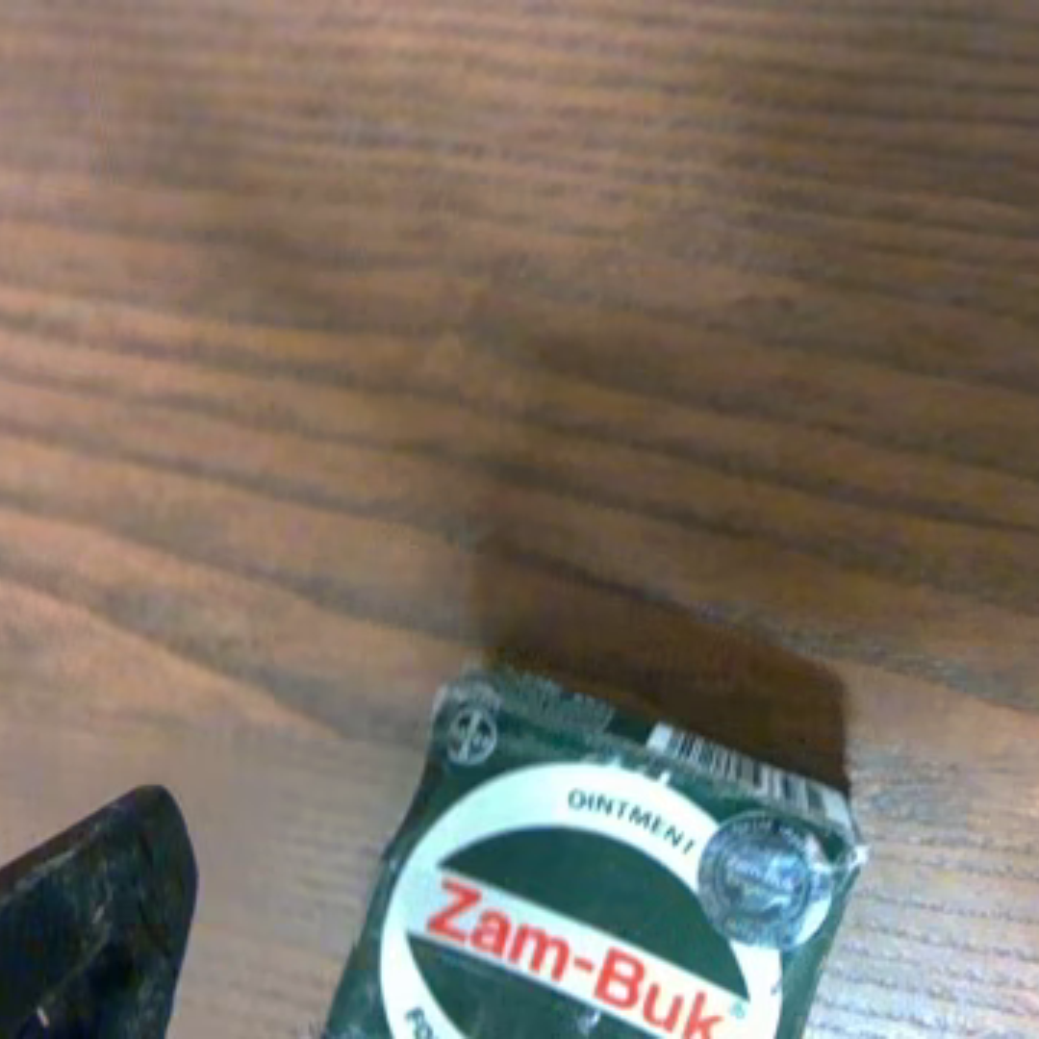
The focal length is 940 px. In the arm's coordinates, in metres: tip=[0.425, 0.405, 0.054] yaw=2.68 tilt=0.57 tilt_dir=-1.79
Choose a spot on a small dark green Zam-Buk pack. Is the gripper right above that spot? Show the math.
Small dark green Zam-Buk pack: at (621, 870)
Spot straight below the gripper: (673, 800)
Offset right in the picture ≈ -0.007 m
Offset up in the picture ≈ -0.009 m
Picture right, in the arm's axes = (cos(yaw), sin(yaw)) = (cos(2.68), sin(2.68)) = (-0.895, 0.445)
Picture up, in the arm's axes = (-sin(yaw), cos(yaw)) = (-0.445, -0.895)
Move = offset right × picture right + offset up × picture up = -0.007 × (-0.895, 0.445) + (-0.009) × (-0.445, -0.895) = (0.010, 0.005) m
New position = tip + move = (0.425, 0.405) + (0.010, 0.005) = (0.435, 0.410) m
Distance to move = √(0.010² + 0.005²) = 0.011 m
Lined up (within 0.02 m)? 0.011 < 0.02, so yes
